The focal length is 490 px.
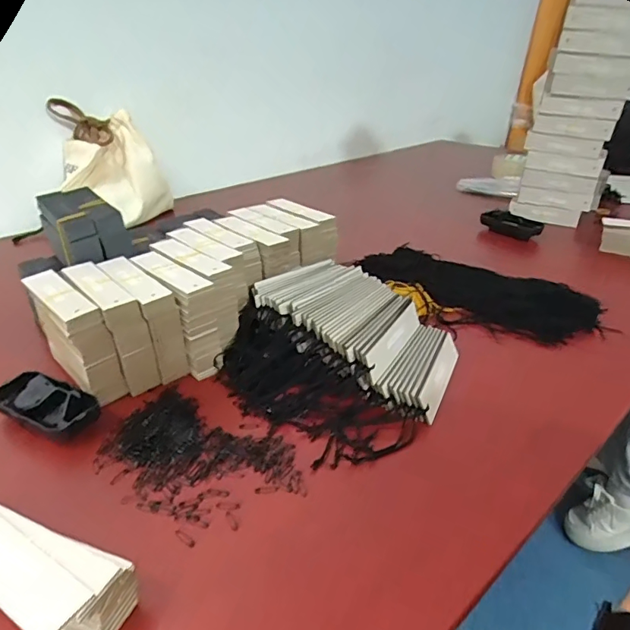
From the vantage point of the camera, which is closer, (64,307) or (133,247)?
(64,307)

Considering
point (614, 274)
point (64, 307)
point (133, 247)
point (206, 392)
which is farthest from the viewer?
point (614, 274)

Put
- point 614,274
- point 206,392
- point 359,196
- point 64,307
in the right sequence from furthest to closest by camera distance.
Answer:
point 359,196
point 614,274
point 206,392
point 64,307

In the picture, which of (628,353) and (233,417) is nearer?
(233,417)

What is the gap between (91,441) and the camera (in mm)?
447

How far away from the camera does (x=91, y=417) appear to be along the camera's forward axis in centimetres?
44.2

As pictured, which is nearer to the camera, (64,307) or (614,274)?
(64,307)

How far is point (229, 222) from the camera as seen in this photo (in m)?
0.661

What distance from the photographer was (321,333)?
19.81 inches

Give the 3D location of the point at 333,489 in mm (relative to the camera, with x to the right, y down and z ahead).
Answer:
(15, 143, 396)

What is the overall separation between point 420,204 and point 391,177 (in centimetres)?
13.1

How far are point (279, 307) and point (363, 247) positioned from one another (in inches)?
37.92

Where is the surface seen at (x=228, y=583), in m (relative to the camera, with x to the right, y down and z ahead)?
(-0.059, 0.183, 0.331)

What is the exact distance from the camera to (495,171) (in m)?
1.326

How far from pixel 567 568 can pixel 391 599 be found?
1153mm

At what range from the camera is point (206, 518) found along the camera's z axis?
0.371 meters

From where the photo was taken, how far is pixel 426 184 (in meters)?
1.289

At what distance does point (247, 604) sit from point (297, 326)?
0.278 m

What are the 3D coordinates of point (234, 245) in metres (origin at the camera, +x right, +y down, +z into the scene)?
(-0.098, -0.084, 0.589)

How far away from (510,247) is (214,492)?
2.525 feet

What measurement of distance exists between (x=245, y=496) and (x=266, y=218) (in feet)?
1.314

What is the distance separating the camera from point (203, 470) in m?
0.413

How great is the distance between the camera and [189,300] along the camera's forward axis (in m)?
0.477
